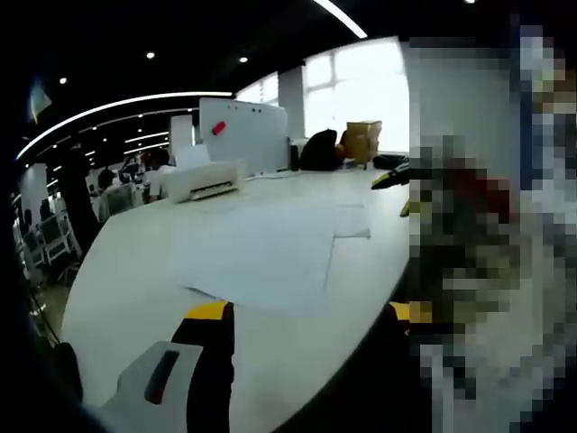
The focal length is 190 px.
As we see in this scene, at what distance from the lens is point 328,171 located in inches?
55.10

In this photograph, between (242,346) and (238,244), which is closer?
(242,346)

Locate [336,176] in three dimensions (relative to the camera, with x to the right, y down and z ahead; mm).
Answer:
(195, -255, 1137)

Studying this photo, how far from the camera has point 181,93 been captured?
2.73m

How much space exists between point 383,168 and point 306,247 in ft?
4.76

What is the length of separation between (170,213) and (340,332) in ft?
2.30

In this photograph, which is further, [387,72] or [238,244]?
[387,72]

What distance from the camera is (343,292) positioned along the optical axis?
0.22 metres

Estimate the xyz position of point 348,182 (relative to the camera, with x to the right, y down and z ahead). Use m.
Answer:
(0.216, -0.176, 0.921)

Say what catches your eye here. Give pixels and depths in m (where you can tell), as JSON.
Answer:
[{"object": "dark bag", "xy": [320, 151], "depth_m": 1.494}, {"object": "white table", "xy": [126, 271]}, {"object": "white printer", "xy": [206, 180], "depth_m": 0.827}, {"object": "whiteboard", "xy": [243, 131], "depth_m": 1.283}]

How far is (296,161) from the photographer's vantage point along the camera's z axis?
5.081ft

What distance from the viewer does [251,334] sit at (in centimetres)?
16.0

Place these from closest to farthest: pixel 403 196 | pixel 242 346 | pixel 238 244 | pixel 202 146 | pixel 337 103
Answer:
pixel 242 346 < pixel 238 244 < pixel 403 196 < pixel 202 146 < pixel 337 103

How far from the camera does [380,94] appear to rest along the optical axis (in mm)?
2042

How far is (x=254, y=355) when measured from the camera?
5.34 inches

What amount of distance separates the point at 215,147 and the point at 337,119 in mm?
2088

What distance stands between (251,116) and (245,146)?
10.01 inches

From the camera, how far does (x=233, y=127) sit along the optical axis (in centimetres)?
119.8
